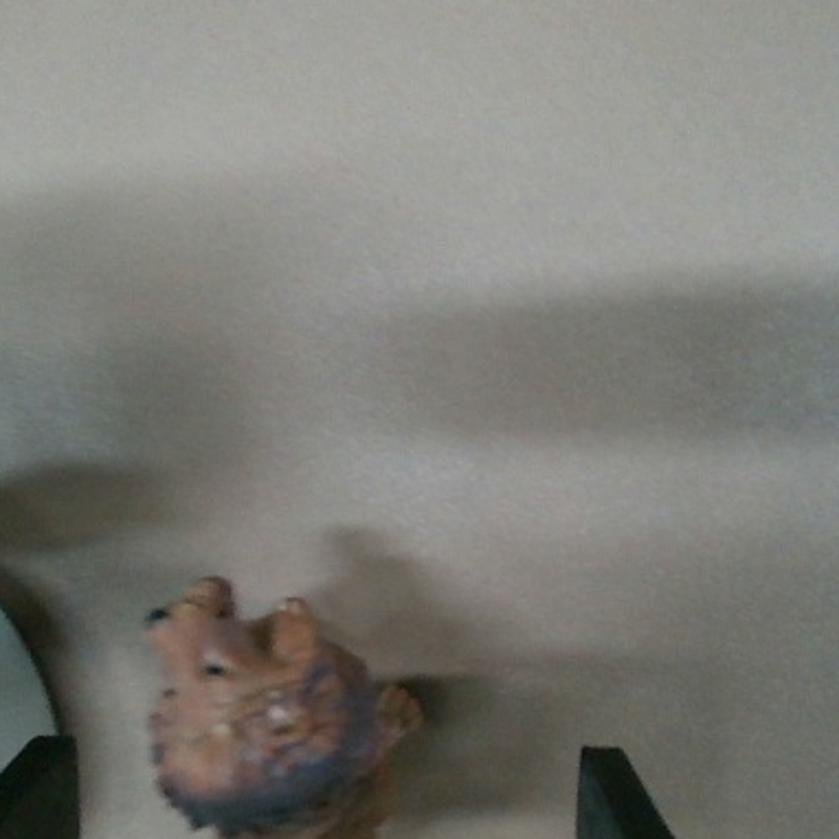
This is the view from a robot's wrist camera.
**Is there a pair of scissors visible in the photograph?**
No, there is no pair of scissors visible in the photograph.

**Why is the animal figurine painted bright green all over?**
The animal figurine is not bright green; it is mainly orange-brown with a darker bluish-purple area.

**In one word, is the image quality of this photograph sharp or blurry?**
Blurry

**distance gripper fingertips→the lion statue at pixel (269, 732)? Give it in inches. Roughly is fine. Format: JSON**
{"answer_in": 2}

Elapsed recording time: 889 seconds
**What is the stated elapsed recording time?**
889 seconds

